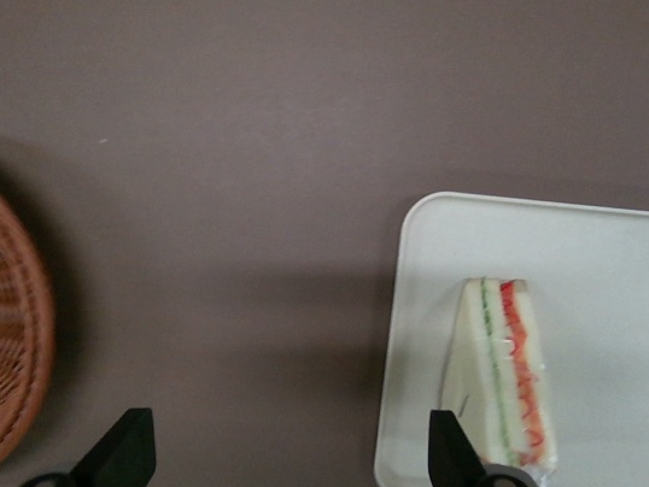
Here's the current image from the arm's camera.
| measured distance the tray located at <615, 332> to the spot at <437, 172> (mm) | 201 |
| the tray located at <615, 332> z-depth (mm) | 381 |
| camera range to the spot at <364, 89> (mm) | 366 |
